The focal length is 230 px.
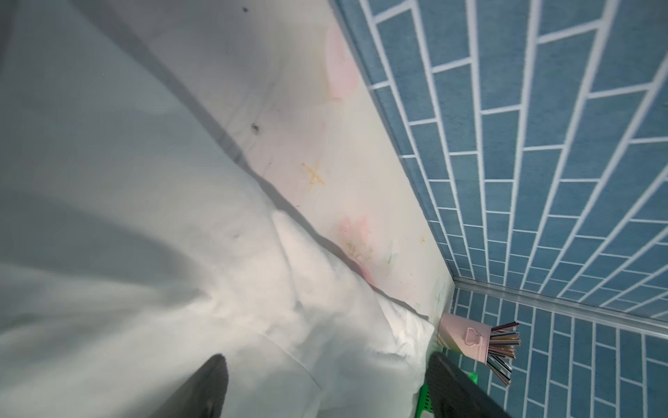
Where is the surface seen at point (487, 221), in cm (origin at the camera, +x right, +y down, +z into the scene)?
(31.4, -1.2, 44.9)

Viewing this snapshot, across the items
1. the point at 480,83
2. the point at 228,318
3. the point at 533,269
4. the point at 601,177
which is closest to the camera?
the point at 228,318

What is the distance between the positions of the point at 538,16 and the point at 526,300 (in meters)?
0.78

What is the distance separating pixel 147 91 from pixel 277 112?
2.93 inches

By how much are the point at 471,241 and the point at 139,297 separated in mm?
617

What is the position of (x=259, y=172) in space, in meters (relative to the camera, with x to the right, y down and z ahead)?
(-0.044, -0.034, 0.155)

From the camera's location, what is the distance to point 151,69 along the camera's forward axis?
0.11 m

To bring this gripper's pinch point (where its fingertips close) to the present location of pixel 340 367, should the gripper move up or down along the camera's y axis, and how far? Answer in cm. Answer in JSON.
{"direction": "down", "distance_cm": 9.3}

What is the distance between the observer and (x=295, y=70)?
0.555 feet

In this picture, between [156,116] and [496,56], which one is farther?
[496,56]

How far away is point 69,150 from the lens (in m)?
0.09

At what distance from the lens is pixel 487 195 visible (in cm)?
38.3

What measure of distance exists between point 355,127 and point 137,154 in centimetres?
18.4

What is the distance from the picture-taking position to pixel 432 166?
0.37m

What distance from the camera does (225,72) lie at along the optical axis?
132mm

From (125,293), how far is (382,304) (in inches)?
11.07

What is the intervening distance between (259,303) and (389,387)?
344mm

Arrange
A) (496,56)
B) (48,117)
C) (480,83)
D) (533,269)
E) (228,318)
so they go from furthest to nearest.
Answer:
(533,269), (480,83), (496,56), (228,318), (48,117)

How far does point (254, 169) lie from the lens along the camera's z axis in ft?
0.50

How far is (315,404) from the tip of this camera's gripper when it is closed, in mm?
172

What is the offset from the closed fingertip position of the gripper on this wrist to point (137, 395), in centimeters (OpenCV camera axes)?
(-9.2, 2.6, 2.1)

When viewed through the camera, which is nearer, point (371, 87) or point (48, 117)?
point (48, 117)

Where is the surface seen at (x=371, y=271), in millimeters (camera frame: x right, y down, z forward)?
(60, 52, 297)

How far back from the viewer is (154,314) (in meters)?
0.12

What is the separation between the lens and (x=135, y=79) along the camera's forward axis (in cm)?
10.3

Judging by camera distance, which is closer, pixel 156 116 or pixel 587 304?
pixel 156 116

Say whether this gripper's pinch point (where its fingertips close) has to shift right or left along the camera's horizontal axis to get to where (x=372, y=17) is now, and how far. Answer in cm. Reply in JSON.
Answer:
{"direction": "right", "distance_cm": 4.5}
